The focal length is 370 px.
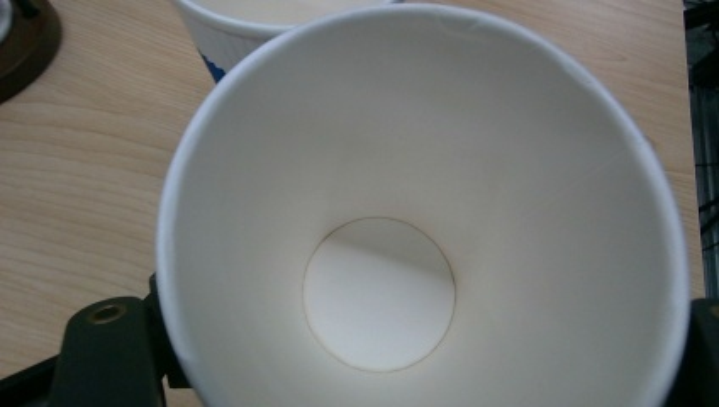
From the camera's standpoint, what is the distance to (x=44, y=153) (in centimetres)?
17.2

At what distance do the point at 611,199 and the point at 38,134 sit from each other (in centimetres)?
23.2

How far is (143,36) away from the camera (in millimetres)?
208

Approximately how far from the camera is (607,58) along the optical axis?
0.225 metres

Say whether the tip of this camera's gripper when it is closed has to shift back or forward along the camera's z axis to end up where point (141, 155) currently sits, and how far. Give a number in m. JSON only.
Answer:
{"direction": "forward", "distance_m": 0.063}

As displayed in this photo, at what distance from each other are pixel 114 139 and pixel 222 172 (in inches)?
5.69

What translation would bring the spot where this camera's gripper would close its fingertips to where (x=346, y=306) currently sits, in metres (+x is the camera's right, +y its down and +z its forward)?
(-0.013, 0.025, 0.008)

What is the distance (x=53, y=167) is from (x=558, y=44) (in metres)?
0.285

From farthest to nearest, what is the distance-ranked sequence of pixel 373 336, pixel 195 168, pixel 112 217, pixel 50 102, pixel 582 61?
pixel 582 61
pixel 50 102
pixel 112 217
pixel 373 336
pixel 195 168

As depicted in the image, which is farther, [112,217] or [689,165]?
[689,165]

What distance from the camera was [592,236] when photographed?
0.072 m

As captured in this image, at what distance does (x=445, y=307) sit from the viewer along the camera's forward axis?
0.123 metres

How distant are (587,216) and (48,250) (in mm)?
194

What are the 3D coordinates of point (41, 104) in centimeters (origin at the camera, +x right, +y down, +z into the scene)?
(-16.0, -5.1, 18.4)

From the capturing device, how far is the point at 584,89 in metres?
0.069

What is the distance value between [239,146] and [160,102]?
14.7 centimetres

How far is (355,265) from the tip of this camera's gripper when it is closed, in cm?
2.2

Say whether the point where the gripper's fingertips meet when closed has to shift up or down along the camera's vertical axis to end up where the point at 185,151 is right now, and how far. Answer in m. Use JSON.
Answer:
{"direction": "up", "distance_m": 0.017}

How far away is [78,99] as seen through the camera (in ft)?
0.613

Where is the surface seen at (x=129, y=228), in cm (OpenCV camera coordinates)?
(-9.9, 1.0, 15.9)

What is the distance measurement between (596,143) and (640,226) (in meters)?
0.017

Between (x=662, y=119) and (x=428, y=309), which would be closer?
(x=428, y=309)

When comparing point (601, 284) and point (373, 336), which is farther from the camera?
point (373, 336)

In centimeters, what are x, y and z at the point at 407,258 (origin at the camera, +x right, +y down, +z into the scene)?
(1.8, 1.9, 13.2)

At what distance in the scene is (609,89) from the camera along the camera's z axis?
0.703 feet

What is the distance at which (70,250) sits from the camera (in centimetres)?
15.4

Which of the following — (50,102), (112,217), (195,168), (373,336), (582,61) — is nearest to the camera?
(195,168)
